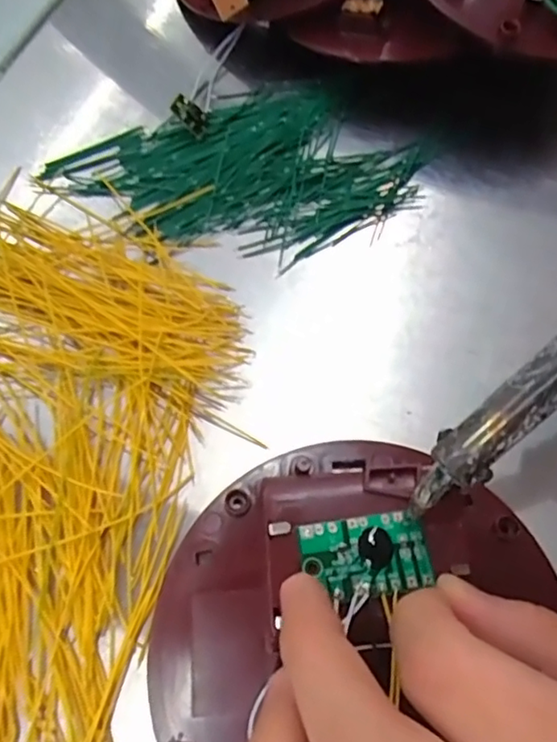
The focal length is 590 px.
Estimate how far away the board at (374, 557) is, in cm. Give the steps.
Edges: (301, 569), (427, 547)
Real size ~ 3.5 cm
Apparent size = sqrt((427 - 301)**2 + (569 - 547)**2) = 128 px
Depth = focal length * real size / apparent size = 590 * 3.5 / 128 = 16.1 cm
